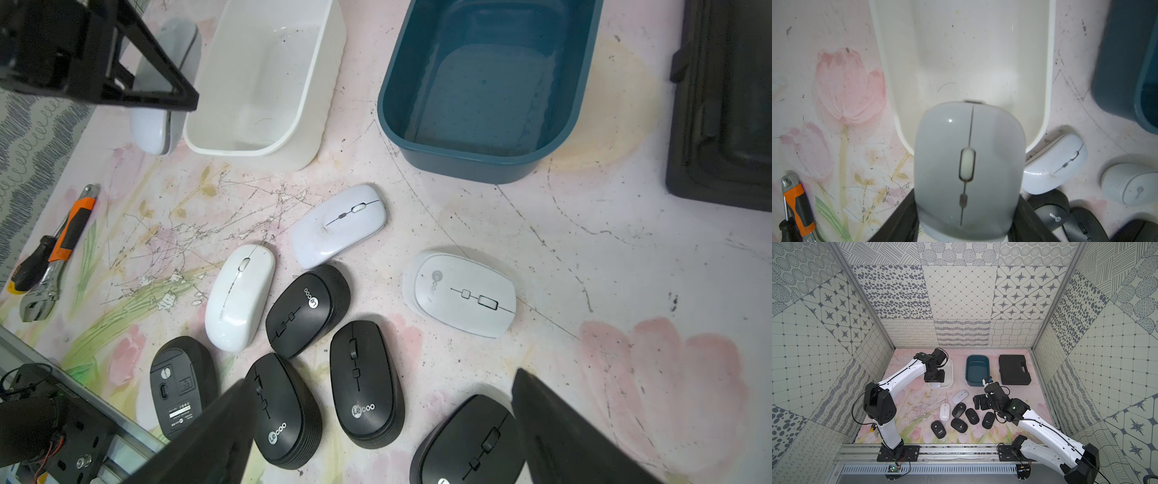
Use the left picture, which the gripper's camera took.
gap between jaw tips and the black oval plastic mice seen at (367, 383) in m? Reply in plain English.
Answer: My estimate: 0.151 m.
